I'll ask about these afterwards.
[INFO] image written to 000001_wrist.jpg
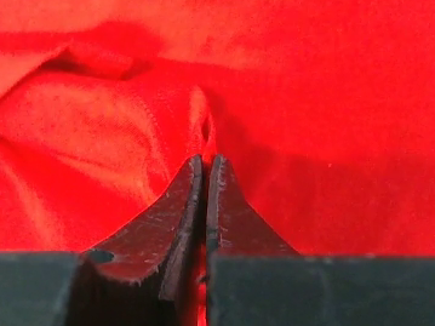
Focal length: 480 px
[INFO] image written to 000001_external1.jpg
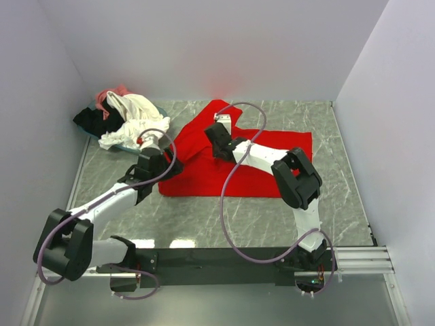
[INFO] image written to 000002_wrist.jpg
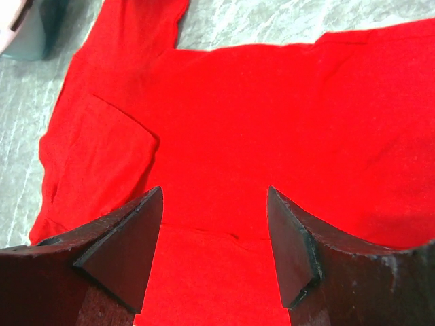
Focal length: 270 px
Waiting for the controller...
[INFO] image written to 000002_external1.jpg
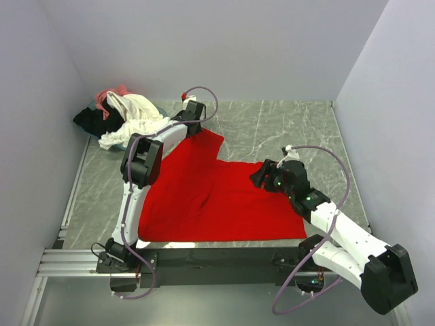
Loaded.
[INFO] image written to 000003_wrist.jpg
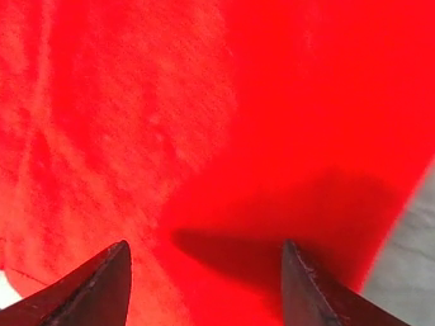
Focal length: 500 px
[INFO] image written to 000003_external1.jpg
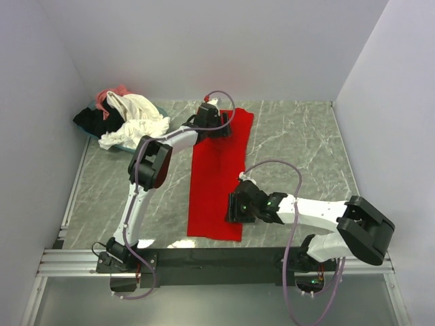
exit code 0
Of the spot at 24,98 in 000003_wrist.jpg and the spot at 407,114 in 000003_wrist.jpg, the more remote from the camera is the spot at 24,98 in 000003_wrist.jpg.
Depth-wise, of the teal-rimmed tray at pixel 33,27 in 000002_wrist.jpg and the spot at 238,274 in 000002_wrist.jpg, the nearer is the spot at 238,274 in 000002_wrist.jpg.
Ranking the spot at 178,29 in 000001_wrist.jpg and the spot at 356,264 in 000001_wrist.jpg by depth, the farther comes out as the spot at 178,29 in 000001_wrist.jpg.
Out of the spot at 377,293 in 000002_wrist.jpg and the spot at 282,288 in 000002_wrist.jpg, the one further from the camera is the spot at 282,288 in 000002_wrist.jpg.
